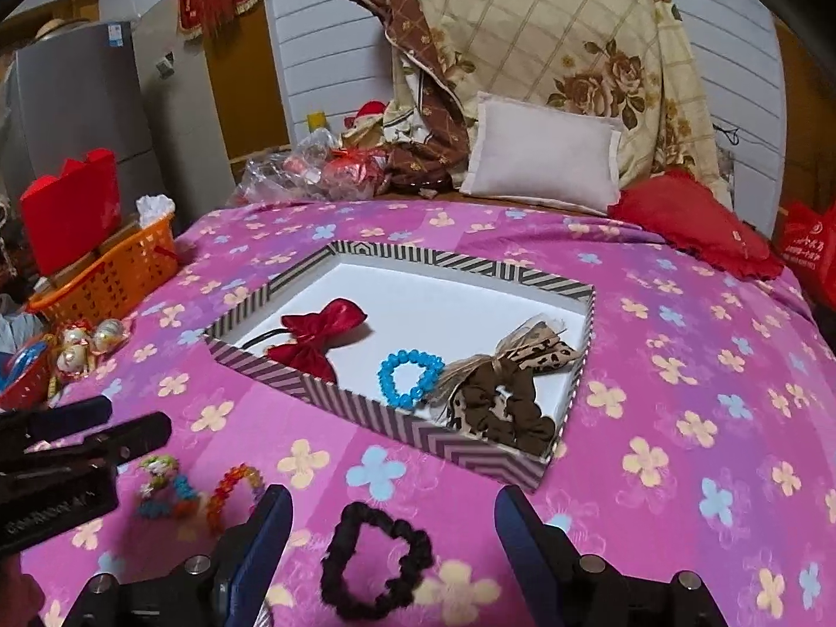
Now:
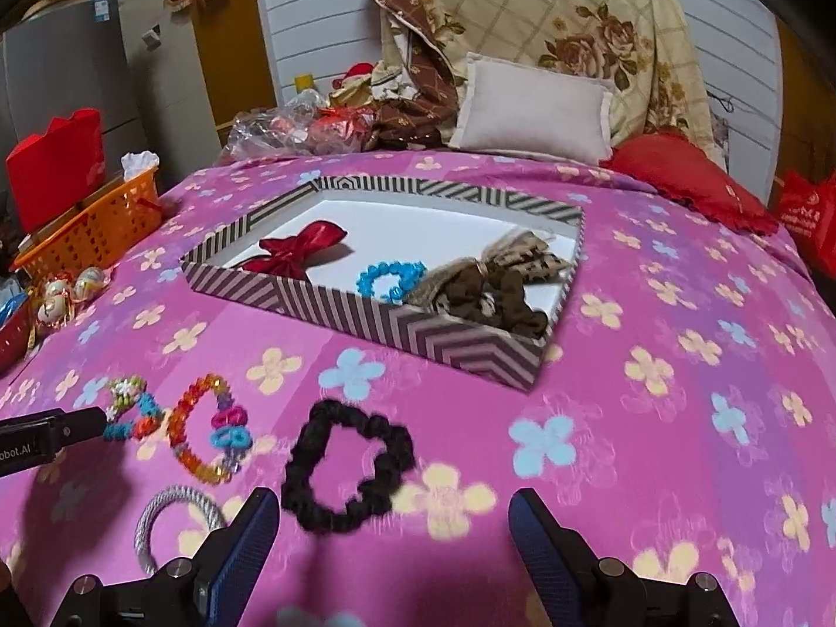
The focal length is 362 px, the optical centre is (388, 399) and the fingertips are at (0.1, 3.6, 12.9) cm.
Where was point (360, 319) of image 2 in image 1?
[383, 422]
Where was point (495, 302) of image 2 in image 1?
[508, 401]
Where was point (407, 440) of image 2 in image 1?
[427, 544]
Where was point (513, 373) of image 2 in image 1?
[521, 480]
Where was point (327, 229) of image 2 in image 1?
[348, 310]
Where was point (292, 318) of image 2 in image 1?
[317, 407]
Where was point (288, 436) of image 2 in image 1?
[322, 533]
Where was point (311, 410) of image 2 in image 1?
[342, 512]
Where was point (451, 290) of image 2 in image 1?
[467, 393]
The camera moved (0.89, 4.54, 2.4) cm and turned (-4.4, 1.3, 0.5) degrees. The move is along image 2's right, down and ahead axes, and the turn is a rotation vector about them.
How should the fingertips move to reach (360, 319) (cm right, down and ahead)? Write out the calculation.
Same point in image 1: (383, 422)
Lens distortion: small
With the camera's turn undone = (383, 422) rotated by (4.4, -1.3, -0.5) degrees = (375, 394)
Shift in y = 394 − 319 = 75 px
Pixels from centre = 394 − 399 = -5 px
Depth = (focal length × move down − pixels from centre × move ahead) / shift = (362 × 4.54 − (-5) × 2.4) / 75 = (1643.48 − (-12)) / 75 = 1655.48 / 75 = 22.1 cm
Right of the camera = (x − centre x) × depth / focal length = (360 − 388) × 22.1 / 362 = -1.7 cm
Down from the camera = (y − centre y) × depth / focal length = (319 − 399) × 22.1 / 362 = -4.9 cm
Offset = (right, down, depth) − fingertips = (-1.7, -4.9, 22.1) − (0.1, 3.6, 12.9) = (-1.8, -8.5, 9.2) cm
Between the fingers? no
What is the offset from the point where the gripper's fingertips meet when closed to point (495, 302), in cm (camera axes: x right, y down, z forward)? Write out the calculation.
Same point in image 1: (508, 401)
Lens distortion: too large to triangulate
Depth ≈ 21.6 cm
Right of the camera ≈ 6.8 cm
Down from the camera ≈ -6.1 cm
Offset = (right, down, depth) − fingertips = (6.8, -6.1, 21.6) − (0.1, 3.6, 12.9) = (6.7, -9.7, 8.7) cm
Between the fingers? no
